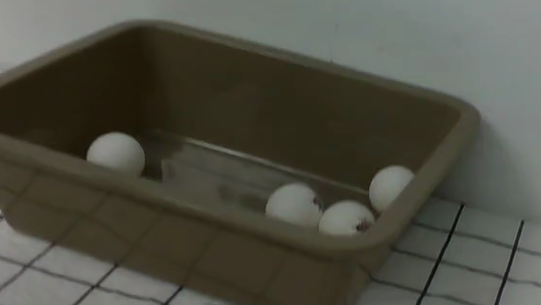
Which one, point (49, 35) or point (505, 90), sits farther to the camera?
point (49, 35)

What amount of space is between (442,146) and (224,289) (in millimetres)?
166

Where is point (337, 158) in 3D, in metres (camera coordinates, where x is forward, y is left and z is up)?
(0.680, -0.052, -0.005)

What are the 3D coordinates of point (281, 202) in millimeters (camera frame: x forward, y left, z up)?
(617, -7, -35)

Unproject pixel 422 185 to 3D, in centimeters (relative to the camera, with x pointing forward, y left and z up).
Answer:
(51.9, -9.1, -2.0)

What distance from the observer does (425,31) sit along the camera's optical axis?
62.0cm

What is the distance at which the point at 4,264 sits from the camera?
1.915ft

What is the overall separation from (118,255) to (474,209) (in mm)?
265

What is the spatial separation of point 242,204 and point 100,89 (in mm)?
145

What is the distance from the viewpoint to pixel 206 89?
71.4 cm

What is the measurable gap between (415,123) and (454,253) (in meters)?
0.101

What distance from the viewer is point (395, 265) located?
595 mm

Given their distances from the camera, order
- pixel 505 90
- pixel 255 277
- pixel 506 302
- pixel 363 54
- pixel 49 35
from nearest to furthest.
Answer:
pixel 255 277
pixel 506 302
pixel 505 90
pixel 363 54
pixel 49 35

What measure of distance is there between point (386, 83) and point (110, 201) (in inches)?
8.80

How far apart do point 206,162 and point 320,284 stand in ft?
0.758

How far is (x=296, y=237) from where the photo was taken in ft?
1.531

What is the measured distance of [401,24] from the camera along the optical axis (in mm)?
627

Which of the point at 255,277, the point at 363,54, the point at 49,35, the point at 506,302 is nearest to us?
the point at 255,277

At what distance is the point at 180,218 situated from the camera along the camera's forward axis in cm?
51.5

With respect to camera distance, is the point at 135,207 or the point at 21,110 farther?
the point at 21,110

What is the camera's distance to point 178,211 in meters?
0.494

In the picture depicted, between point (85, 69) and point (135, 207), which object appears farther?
point (85, 69)

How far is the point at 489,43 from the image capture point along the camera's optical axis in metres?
0.600
